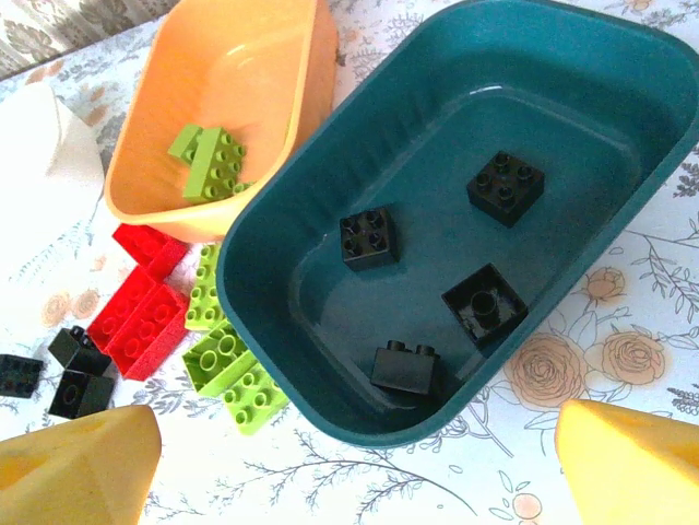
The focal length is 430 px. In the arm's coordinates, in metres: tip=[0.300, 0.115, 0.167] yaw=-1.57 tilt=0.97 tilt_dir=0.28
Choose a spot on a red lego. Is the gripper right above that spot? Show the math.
Red lego: pixel (158, 252)
Spot straight below the gripper: (467, 455)
Gap right in the image ≈ -0.207 m
Gap up in the image ≈ 0.149 m
Image right, in the arm's axes = (cos(yaw), sin(yaw)) = (cos(-1.57), sin(-1.57)) = (0.001, -1.000)
Image up, in the arm's axes = (-sin(yaw), cos(yaw)) = (1.000, 0.001)
Move = gap right * image right + gap up * image up = -0.207 * (0.001, -1.000) + 0.149 * (1.000, 0.001) = (0.149, 0.207) m
Goal = tip + move = (0.300, 0.115) + (0.149, 0.207) = (0.449, 0.322) m
Distance to move = sqrt(0.149^2 + 0.207^2) = 0.255 m
Lined up (within 0.02 m)? 0.255 >= 0.02, so no
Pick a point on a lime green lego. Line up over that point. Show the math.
Lime green lego: pixel (256, 398)
Spot straight below the gripper: (467, 455)
Gap right in the image ≈ -0.120 m
Gap up in the image ≈ 0.036 m
Image right, in the arm's axes = (cos(yaw), sin(yaw)) = (cos(-1.57), sin(-1.57)) = (0.001, -1.000)
Image up, in the arm's axes = (-sin(yaw), cos(yaw)) = (1.000, 0.001)
Move = gap right * image right + gap up * image up = -0.120 * (0.001, -1.000) + 0.036 * (1.000, 0.001) = (0.036, 0.120) m
Goal = tip + move = (0.300, 0.115) + (0.036, 0.120) = (0.336, 0.235) m
Distance to move = sqrt(0.036^2 + 0.120^2) = 0.125 m
Lined up before the move (within 0.02 m)? 0.125 >= 0.02, so no
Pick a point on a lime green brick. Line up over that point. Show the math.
Lime green brick: pixel (204, 314)
Spot straight below the gripper: (467, 455)
Gap right in the image ≈ -0.158 m
Gap up in the image ≈ 0.093 m
Image right, in the arm's axes = (cos(yaw), sin(yaw)) = (cos(-1.57), sin(-1.57)) = (0.001, -1.000)
Image up, in the arm's axes = (-sin(yaw), cos(yaw)) = (1.000, 0.001)
Move = gap right * image right + gap up * image up = -0.158 * (0.001, -1.000) + 0.093 * (1.000, 0.001) = (0.093, 0.158) m
Goal = tip + move = (0.300, 0.115) + (0.093, 0.158) = (0.393, 0.273) m
Distance to move = sqrt(0.093^2 + 0.158^2) = 0.183 m
Lined up before the move (within 0.02 m)? 0.183 >= 0.02, so no
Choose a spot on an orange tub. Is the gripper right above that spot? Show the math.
Orange tub: pixel (244, 66)
Spot straight below the gripper: (467, 455)
Gap right in the image ≈ -0.162 m
Gap up in the image ≈ 0.353 m
Image right, in the arm's axes = (cos(yaw), sin(yaw)) = (cos(-1.57), sin(-1.57)) = (0.001, -1.000)
Image up, in the arm's axes = (-sin(yaw), cos(yaw)) = (1.000, 0.001)
Move = gap right * image right + gap up * image up = -0.162 * (0.001, -1.000) + 0.353 * (1.000, 0.001) = (0.353, 0.162) m
Goal = tip + move = (0.300, 0.115) + (0.353, 0.162) = (0.653, 0.277) m
Distance to move = sqrt(0.353^2 + 0.162^2) = 0.388 m
Lined up (within 0.02 m)? 0.388 >= 0.02, so no
